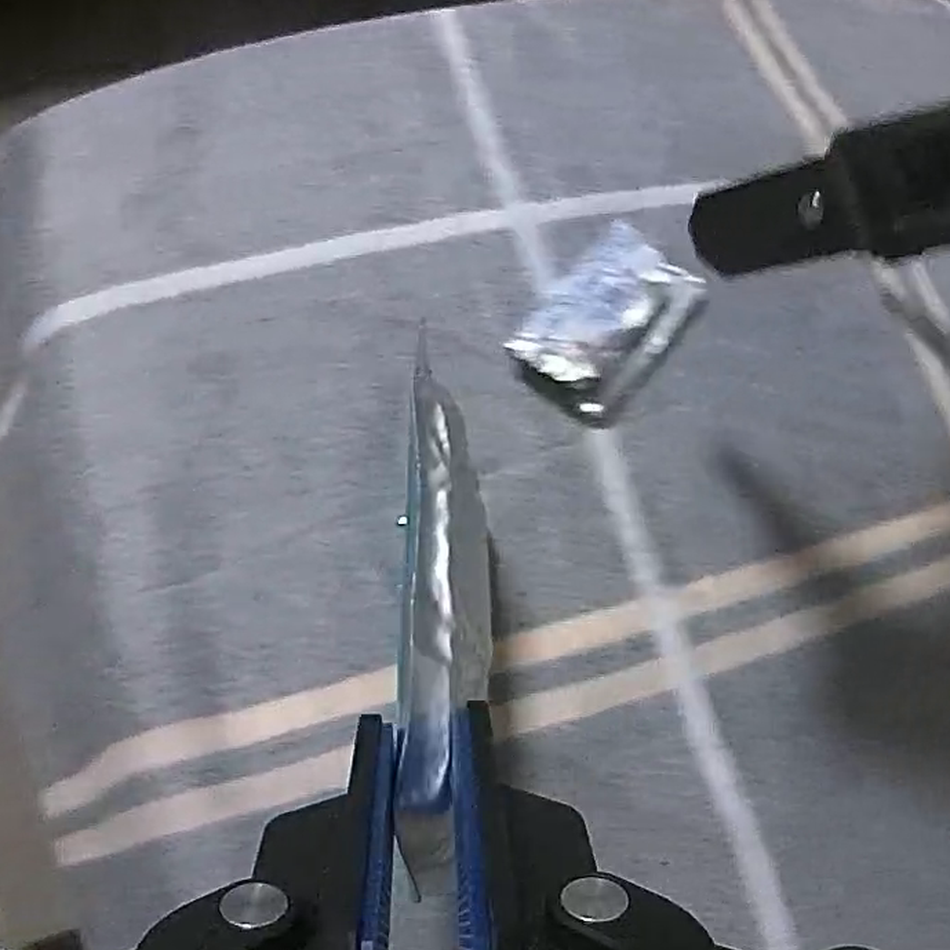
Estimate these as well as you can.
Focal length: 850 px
<question>Would it be incorrect to say the wrapper sits farther from the lens than the blister pack?</question>
<answer>no</answer>
<question>To move the view from the blister pack over to the wrapper, should the frame pan left or right?</question>
<answer>right</answer>
<question>If the blister pack were pushed sideways until it fit snugly against the wrapper, which way would it travel in the photo, left or right?</question>
<answer>right</answer>
